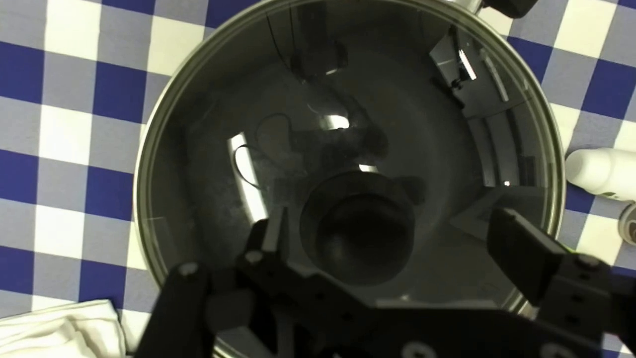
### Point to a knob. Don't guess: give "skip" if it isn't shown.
(x=364, y=239)

